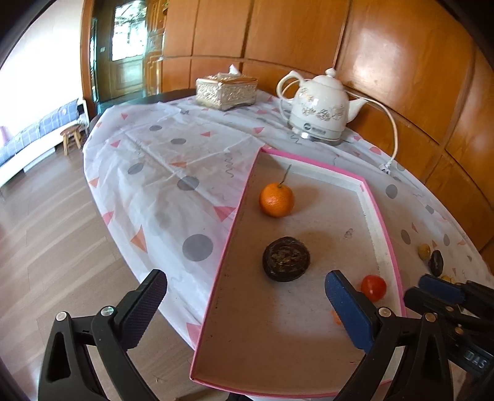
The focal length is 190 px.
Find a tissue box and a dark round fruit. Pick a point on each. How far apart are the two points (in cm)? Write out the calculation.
Tissue box: at (227, 90), depth ≈ 45.4 cm
Dark round fruit: at (286, 259), depth ≈ 15.9 cm
Gap across the image ≈ 40.1 cm
Depth gap = 45.4 − 15.9 = 29.5 cm
Total distance = √(gap across the image² + depth gap²) = √(40.1² + 29.5²) = 49.8 cm
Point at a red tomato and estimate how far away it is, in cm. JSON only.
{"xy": [374, 287], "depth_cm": 14.8}
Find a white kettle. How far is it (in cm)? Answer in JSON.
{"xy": [321, 111], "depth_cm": 36.8}
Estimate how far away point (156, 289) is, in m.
0.09
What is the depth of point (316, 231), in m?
0.22
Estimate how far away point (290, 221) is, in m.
0.22
